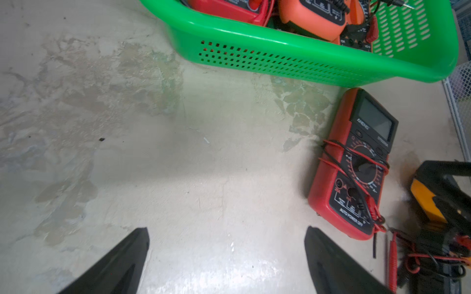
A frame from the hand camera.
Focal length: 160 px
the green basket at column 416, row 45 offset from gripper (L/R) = right 25 centimetres
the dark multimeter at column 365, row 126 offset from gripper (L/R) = right 19 centimetres
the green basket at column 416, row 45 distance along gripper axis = 19 centimetres
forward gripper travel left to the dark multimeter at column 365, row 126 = 15 centimetres
